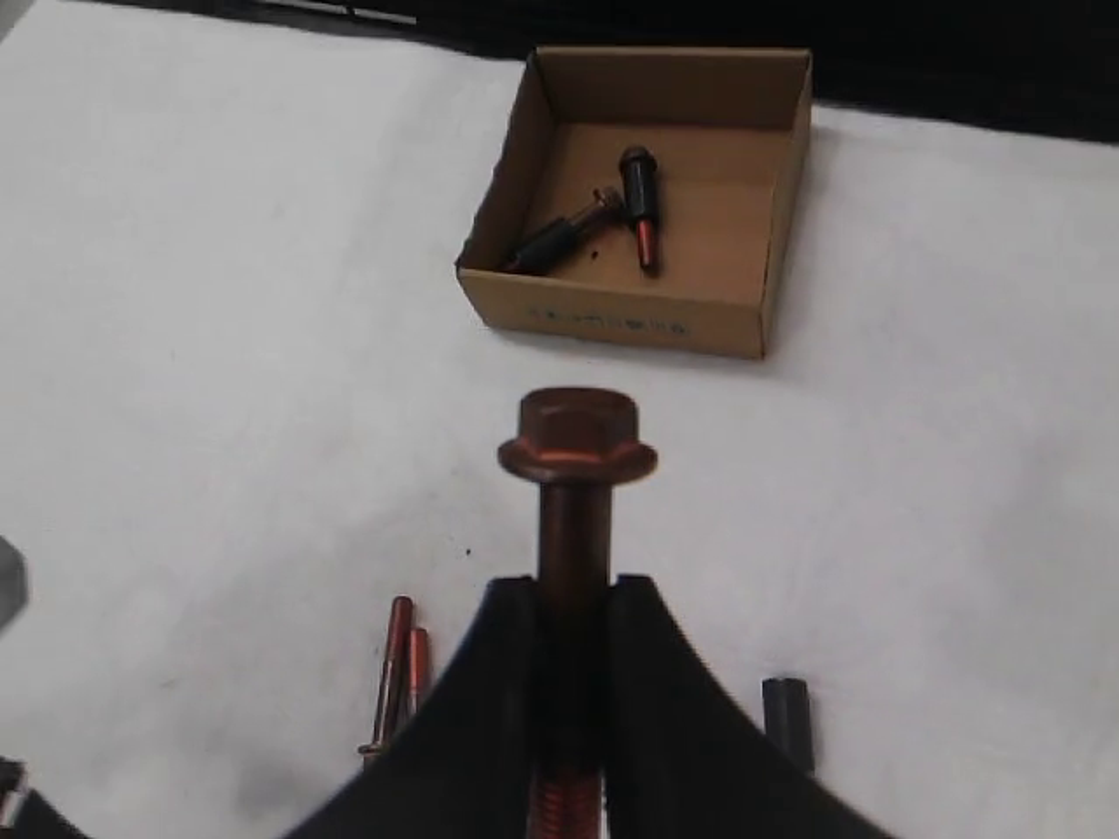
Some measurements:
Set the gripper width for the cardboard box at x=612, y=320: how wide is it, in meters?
approx. 0.152 meters
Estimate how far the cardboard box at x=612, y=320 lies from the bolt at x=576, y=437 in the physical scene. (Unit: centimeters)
approx. 32.4 centimeters
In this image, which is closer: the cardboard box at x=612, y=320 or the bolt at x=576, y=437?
the bolt
